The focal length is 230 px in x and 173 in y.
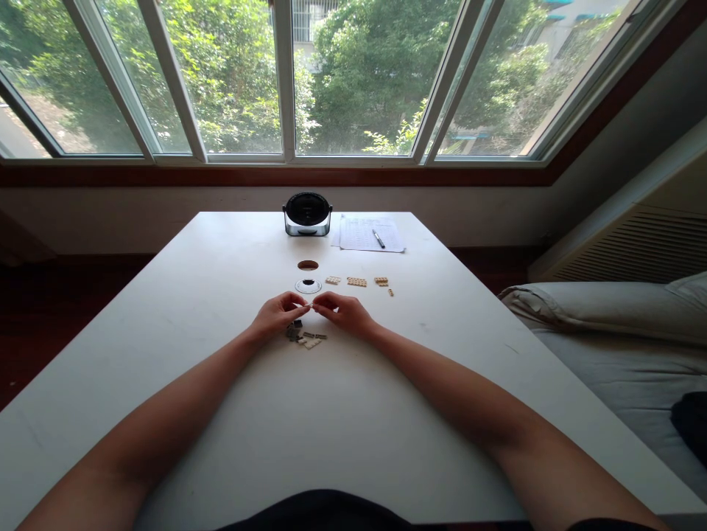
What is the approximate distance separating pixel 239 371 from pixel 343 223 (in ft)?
2.367

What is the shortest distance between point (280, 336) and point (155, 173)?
146.6cm

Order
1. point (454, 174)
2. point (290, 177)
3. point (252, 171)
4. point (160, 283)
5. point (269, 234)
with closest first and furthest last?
1. point (160, 283)
2. point (269, 234)
3. point (252, 171)
4. point (290, 177)
5. point (454, 174)

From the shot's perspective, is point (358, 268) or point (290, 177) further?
point (290, 177)

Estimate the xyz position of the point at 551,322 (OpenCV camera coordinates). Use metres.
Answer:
(0.775, 0.301, 1.087)

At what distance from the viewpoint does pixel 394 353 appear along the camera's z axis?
0.407m

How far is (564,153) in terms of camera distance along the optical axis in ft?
5.162

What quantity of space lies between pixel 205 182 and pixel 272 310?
54.70 inches

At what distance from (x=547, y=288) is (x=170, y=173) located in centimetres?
198.5

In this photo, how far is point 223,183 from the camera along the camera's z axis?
131.0cm

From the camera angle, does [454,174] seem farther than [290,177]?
Yes

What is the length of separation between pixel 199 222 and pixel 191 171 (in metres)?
0.635

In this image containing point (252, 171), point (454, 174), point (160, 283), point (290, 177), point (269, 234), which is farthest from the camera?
point (454, 174)

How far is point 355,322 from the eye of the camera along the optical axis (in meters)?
0.428

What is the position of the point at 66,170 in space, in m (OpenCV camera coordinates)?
(-1.530, -0.677, 0.960)

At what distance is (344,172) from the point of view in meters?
1.381

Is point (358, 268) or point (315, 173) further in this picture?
point (315, 173)

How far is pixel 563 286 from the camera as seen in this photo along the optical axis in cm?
108.7

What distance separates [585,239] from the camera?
1.756 meters

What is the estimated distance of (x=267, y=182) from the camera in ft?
4.552

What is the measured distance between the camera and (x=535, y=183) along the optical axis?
177.5 centimetres

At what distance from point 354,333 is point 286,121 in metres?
1.270

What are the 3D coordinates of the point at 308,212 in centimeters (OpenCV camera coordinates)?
(-14.9, -23.0, 73.0)
